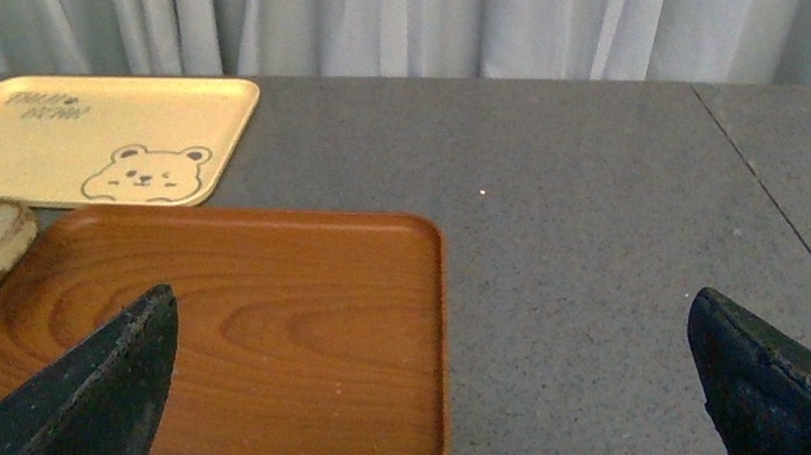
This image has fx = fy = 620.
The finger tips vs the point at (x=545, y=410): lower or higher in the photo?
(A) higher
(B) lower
(A)
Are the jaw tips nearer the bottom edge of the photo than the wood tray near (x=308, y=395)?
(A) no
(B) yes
(A)
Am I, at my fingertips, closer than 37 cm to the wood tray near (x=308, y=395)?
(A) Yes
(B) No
(A)
